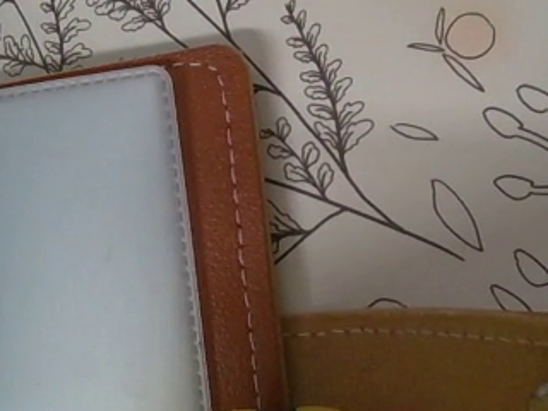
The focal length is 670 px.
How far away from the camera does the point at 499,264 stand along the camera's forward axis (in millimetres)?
92

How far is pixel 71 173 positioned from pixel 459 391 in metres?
0.061

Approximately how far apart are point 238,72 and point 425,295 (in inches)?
1.62

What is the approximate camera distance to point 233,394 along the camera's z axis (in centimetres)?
9.3

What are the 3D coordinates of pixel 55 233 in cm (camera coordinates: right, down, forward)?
(-3.1, 0.4, 9.6)

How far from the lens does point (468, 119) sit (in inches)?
3.71

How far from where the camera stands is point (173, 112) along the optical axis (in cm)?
9.6

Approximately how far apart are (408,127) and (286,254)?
0.026m

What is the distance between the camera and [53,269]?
9.6cm

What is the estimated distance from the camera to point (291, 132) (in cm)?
10.1

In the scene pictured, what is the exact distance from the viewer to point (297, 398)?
94mm

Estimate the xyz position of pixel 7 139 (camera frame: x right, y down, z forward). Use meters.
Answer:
(-0.040, -0.010, 0.100)

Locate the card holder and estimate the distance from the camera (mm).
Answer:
(45,273), 96 mm

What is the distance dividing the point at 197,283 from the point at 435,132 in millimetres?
40

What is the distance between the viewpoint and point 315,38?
0.332 feet
